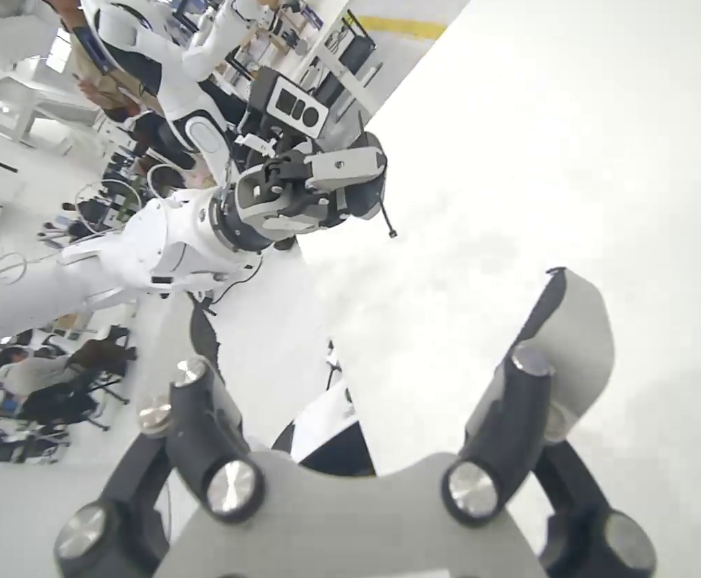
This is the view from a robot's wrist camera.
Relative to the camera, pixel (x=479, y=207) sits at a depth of 339mm.
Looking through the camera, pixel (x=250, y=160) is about 258mm away.
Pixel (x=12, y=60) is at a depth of 4120mm.
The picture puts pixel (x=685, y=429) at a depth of 182mm.
